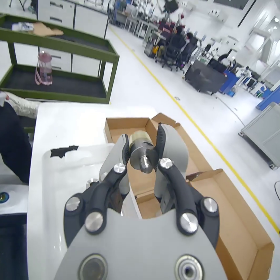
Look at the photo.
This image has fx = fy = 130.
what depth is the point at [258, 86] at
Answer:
Approximately 461.1 centimeters.
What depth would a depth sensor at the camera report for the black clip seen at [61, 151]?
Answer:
Approximately 35.2 centimeters.
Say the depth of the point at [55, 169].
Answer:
Approximately 40.3 centimeters.
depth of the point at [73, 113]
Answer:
Approximately 56.9 centimeters.
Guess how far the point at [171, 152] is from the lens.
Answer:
Approximately 10.2 centimeters.
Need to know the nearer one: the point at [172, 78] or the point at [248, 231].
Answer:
The point at [248, 231].
